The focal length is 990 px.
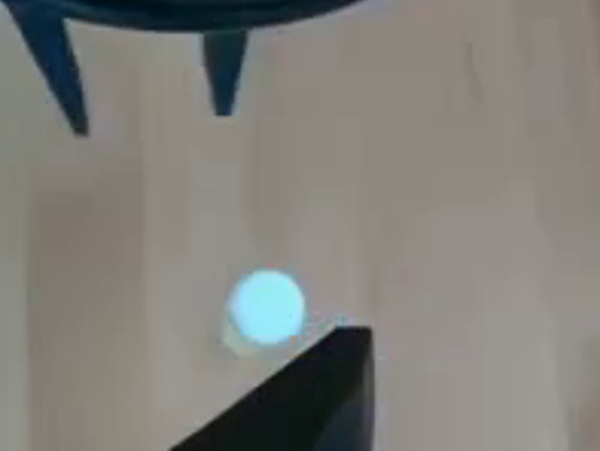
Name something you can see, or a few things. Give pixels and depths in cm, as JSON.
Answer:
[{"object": "bottle", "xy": [260, 306], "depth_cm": 37.6}]

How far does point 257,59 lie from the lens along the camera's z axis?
468 millimetres

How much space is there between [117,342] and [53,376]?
2.8cm

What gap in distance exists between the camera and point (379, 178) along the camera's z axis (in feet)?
1.53

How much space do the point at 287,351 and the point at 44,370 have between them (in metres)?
0.10

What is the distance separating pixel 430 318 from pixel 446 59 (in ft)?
0.43

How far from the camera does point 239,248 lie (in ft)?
1.46

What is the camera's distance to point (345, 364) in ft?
0.33

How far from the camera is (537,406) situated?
0.46m

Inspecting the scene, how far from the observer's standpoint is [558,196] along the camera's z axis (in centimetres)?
48.5

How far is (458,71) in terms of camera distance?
1.609 feet

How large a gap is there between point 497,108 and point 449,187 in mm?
52

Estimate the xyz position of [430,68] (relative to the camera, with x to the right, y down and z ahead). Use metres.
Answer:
(0.066, -0.078, 0.487)

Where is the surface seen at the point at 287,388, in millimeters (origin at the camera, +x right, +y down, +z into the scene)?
(-1, 15, 92)

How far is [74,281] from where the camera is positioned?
42.6 cm
